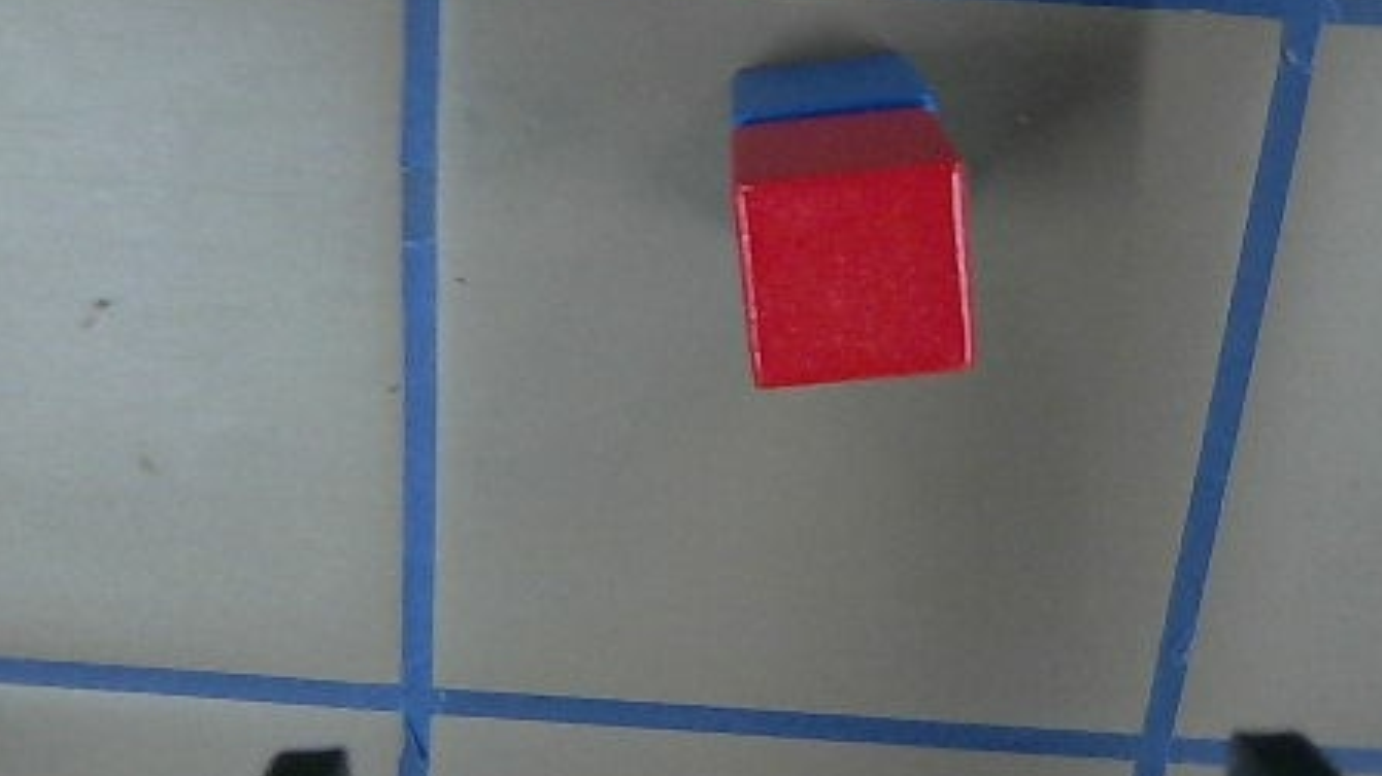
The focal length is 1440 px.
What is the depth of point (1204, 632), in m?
0.447
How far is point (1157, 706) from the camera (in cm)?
45.6
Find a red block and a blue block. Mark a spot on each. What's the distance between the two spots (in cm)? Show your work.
Red block: at (848, 199), depth ≈ 30.2 cm
Blue block: at (848, 85), depth ≈ 36.5 cm
Difference across the image ≈ 3.2 cm
Depth difference = 36.5 - 30.2 = 6.3 cm
Straight-line distance = √(difference across the image² + depth difference²) = √(3.2² + 6.3²) = 7.1 cm
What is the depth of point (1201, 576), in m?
0.440
